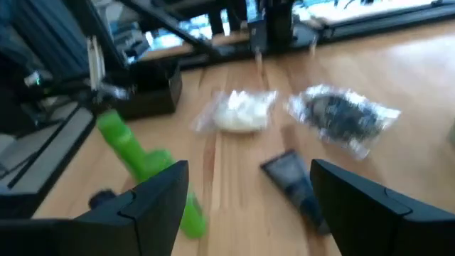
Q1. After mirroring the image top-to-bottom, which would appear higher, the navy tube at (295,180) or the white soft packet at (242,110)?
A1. the navy tube

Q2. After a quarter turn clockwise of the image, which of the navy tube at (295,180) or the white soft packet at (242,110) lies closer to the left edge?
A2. the navy tube

